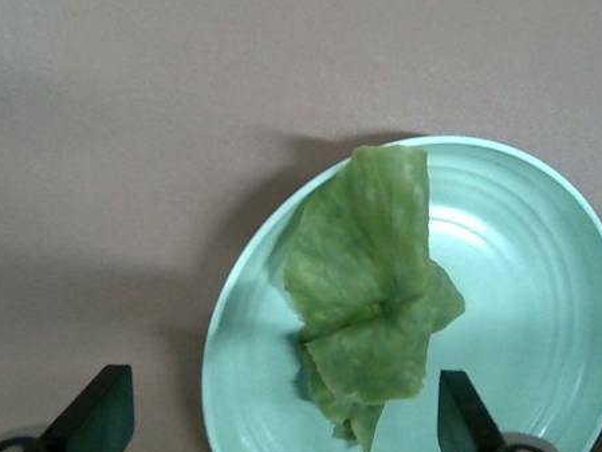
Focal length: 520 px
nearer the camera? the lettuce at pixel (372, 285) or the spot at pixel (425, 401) the lettuce at pixel (372, 285)
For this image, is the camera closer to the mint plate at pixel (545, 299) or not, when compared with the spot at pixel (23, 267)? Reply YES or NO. NO
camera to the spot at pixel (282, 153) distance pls 21.9 centimeters
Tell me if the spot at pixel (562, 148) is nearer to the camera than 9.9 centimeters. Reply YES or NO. NO
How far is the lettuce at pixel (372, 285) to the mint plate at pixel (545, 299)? 10.2 centimeters
